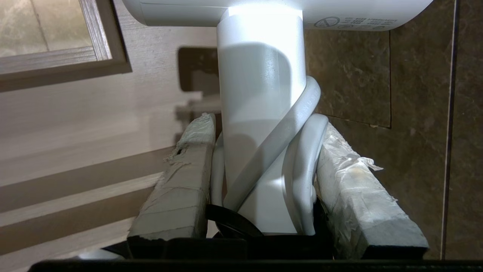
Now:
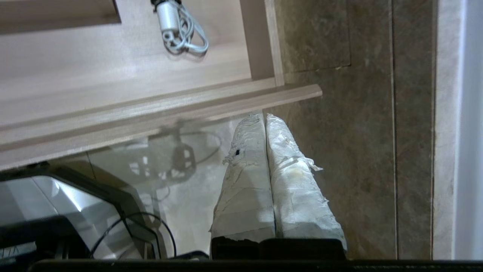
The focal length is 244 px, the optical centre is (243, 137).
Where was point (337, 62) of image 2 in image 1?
[373, 120]
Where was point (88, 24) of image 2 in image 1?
[96, 76]
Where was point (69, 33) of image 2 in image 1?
[76, 86]
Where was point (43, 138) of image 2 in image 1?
[44, 224]
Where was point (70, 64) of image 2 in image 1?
[77, 119]
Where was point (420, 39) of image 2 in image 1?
out of view
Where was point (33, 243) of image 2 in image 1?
out of view
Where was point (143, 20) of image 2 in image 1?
[156, 68]
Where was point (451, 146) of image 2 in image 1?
out of view
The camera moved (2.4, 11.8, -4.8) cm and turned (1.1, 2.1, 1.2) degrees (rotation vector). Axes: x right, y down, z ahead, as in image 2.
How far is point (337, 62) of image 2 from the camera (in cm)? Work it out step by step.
In image 1: (373, 120)
Lens distortion: small
Corrected for the turn = (373, 120) rotated by (-1.1, -2.1, -1.2) degrees = (361, 122)
Disparity in y = 122 - 62 = 60 px
Pixels from centre = 122 - 137 = -15 px
Depth = (focal length * move down - pixels from centre * move ahead) / disparity = (244 * 11.8 - (-15) * (-4.8)) / 60 = (2879.2 - 72) / 60 = 2807.2 / 60 = 46.8 cm
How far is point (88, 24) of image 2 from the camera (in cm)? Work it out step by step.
In image 1: (96, 76)
Lens distortion: small
Corrected for the turn = (96, 76) rotated by (-1.1, -2.1, -1.2) degrees = (83, 83)
Disparity in y = 83 - 24 = 59 px
Pixels from centre = 83 - 137 = -54 px
Depth = (focal length * move down - pixels from centre * move ahead) / disparity = (244 * 11.8 - (-54) * (-4.8)) / 59 = (2879.2 - 259.2) / 59 = 2620 / 59 = 44.4 cm
